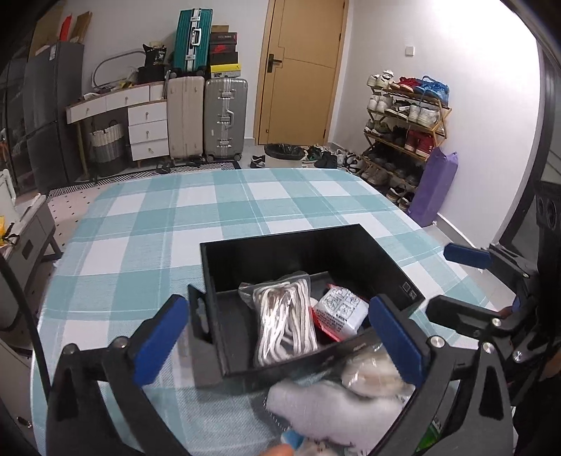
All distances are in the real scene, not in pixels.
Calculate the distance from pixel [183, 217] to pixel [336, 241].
24.3 cm
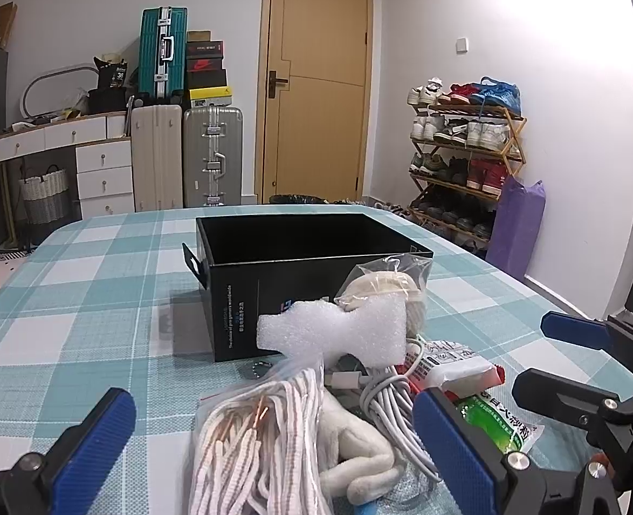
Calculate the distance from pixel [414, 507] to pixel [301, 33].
270.0 cm
